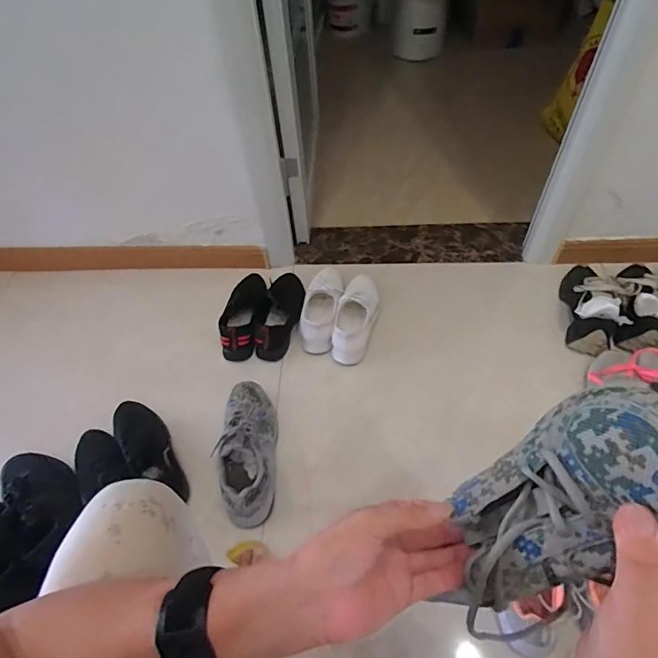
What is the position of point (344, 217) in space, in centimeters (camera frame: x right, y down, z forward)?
(4.7, -34.6, 137.2)

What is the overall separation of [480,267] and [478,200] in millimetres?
283

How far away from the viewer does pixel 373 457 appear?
3.033 feet

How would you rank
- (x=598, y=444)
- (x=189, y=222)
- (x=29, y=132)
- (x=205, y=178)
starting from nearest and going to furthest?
(x=598, y=444), (x=29, y=132), (x=205, y=178), (x=189, y=222)

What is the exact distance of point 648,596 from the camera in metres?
0.247

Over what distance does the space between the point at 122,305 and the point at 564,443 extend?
119.6cm

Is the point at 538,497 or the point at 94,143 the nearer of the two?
the point at 538,497

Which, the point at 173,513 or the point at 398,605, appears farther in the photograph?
the point at 173,513

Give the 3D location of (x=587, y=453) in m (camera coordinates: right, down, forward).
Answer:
(0.150, 0.072, 0.268)

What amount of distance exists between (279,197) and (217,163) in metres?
0.173

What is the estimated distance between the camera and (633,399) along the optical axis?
0.250 metres

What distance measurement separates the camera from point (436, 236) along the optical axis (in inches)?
50.38

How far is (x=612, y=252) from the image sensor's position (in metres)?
1.140

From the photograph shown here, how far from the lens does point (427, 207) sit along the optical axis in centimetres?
137.1

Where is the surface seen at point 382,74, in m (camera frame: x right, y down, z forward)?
(0.241, -1.143, 1.982)

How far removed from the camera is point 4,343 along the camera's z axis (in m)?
1.179

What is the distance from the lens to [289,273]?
1.204 m

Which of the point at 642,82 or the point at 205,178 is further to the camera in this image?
the point at 205,178

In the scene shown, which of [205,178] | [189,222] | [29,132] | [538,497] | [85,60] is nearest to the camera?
[538,497]

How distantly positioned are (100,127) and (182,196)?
10.15 inches

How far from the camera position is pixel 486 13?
2.040 meters

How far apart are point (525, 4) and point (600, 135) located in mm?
1660

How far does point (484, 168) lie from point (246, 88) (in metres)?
0.880
